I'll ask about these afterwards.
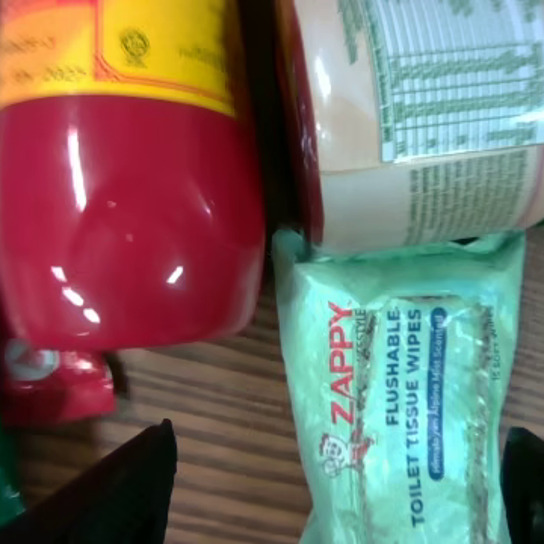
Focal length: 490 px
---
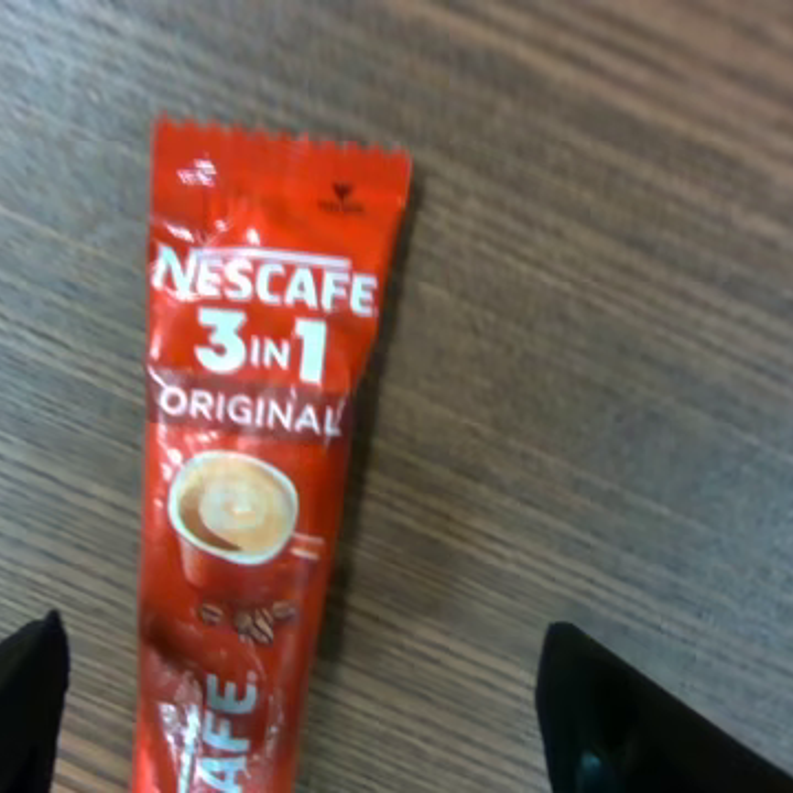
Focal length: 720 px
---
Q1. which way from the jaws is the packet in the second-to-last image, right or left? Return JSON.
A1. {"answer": "right"}

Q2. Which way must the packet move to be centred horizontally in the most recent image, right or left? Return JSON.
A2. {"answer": "right"}

